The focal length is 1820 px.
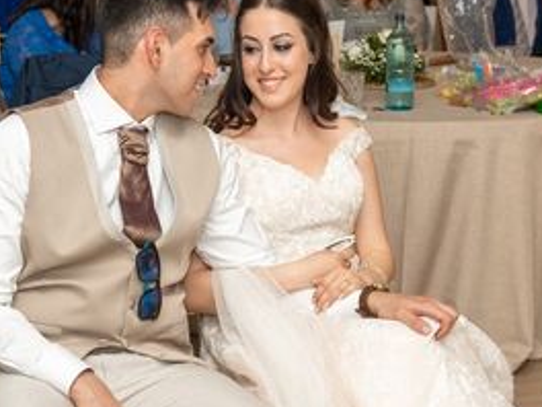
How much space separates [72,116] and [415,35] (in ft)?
11.9

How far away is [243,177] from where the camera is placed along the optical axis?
4.02 metres

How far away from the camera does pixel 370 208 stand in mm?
4032

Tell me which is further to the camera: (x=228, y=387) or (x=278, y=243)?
(x=278, y=243)

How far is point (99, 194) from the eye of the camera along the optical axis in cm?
328

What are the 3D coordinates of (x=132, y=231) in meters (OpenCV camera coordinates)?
(-0.25, 0.05, 3.29)

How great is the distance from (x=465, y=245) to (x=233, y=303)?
6.56ft

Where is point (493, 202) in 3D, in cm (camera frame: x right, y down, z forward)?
(65, 0, 532)

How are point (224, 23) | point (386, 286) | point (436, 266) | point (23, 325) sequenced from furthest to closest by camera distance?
point (224, 23) → point (436, 266) → point (386, 286) → point (23, 325)

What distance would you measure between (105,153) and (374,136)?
1.99m

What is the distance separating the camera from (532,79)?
17.8ft

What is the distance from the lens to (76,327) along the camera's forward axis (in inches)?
131

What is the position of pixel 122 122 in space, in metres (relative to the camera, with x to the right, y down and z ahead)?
(-0.27, -0.15, 3.35)

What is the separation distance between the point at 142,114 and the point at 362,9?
3517 millimetres

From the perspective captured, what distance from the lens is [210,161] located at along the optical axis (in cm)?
343

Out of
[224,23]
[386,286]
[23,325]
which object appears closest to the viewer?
[23,325]

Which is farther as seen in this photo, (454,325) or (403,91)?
(403,91)

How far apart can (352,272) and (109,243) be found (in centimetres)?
67

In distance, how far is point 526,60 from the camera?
628 cm

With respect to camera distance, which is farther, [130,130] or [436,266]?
[436,266]

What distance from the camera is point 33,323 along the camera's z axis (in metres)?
3.30

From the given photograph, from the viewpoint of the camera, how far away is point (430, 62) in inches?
252

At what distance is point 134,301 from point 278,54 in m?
0.83
